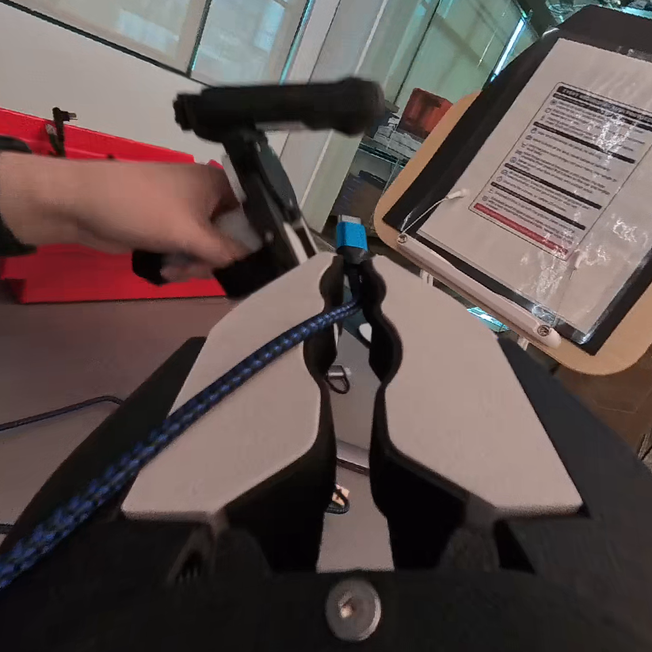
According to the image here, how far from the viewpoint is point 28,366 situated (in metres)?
0.34

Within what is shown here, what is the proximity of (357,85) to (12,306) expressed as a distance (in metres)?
0.32

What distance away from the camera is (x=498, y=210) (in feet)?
1.64

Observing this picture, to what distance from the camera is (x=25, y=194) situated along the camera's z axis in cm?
26.9

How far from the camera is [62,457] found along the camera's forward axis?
292mm

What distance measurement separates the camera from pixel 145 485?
0.07 meters

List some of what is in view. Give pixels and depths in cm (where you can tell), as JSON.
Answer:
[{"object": "red bin", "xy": [76, 272], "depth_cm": 40.1}, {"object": "propped sheet", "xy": [572, 182], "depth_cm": 46.6}, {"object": "blue braided usb-c cable", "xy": [225, 385]}]

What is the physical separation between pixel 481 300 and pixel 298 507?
1.457ft

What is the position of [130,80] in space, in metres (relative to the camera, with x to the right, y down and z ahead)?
(-1.137, -1.462, 2.705)

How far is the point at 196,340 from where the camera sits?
100 millimetres

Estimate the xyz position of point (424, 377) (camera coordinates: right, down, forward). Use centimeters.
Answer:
(1.9, 0.9, 8.6)

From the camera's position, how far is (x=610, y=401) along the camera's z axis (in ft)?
8.18

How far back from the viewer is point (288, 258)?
0.27 metres
